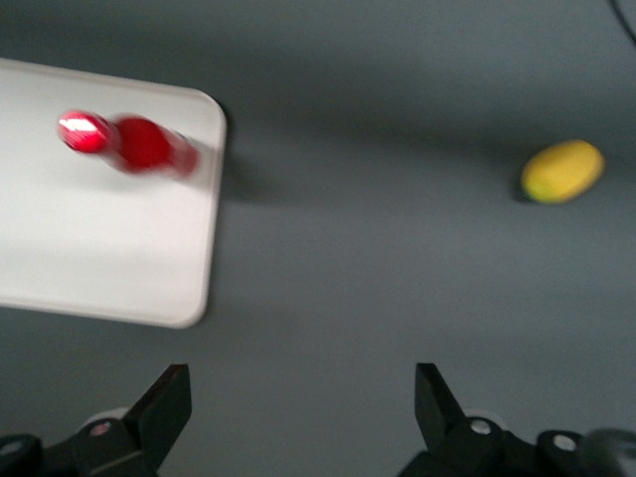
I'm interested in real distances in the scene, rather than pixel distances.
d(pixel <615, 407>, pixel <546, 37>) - 479 mm
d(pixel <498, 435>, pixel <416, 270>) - 379 mm
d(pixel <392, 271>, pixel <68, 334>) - 388 mm
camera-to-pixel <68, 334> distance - 443 mm
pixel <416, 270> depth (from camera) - 463 mm
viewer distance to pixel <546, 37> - 445 mm
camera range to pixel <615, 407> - 499 mm
